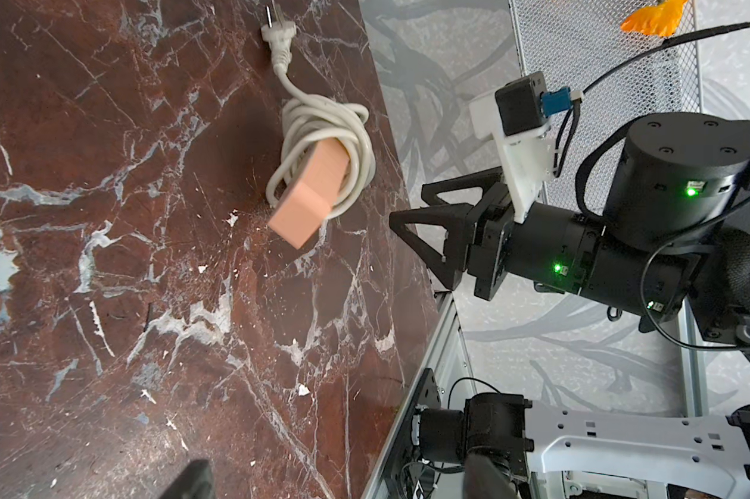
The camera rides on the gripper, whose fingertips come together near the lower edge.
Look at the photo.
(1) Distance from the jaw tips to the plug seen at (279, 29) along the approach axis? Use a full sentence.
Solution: The axial distance from the jaws to the plug seen at (279, 29) is 377 mm.
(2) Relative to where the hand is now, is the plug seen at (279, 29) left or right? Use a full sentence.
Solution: The plug seen at (279, 29) is positioned to the gripper's left.
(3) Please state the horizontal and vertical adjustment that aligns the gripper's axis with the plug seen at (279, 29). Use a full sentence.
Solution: The sideways and vertical offset from the gripper's axis to the plug seen at (279, 29) is 57 mm left and 93 mm up.
